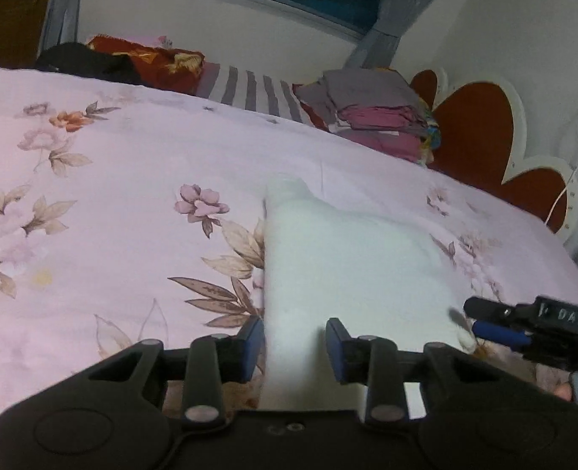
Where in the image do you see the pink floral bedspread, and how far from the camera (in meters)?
(113, 173), 0.219 meters

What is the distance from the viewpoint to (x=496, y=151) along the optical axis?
111.8 centimetres

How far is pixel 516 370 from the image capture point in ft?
0.807

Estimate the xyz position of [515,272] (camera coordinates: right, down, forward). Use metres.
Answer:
(0.361, 0.057, 0.405)

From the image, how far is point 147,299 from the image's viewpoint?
0.522ft

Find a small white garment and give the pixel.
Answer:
(337,258)

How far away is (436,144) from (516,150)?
0.427 m

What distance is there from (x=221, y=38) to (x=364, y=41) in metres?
0.818

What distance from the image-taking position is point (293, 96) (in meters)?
1.496

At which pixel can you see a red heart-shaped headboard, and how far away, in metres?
(481, 131), 1.202 metres

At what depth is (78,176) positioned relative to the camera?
0.200 m

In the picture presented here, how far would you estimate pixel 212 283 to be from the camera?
0.611ft

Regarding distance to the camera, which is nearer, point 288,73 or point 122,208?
point 122,208

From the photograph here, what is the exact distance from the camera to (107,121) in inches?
10.48

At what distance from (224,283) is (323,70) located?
1.824 metres

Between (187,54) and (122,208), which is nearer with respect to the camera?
(122,208)

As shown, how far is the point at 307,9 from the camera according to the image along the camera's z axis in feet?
4.761

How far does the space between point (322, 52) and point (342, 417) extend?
1920 millimetres

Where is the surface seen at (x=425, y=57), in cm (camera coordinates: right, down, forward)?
(85.3, -114.2, 163.0)

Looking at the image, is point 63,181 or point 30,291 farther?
point 63,181
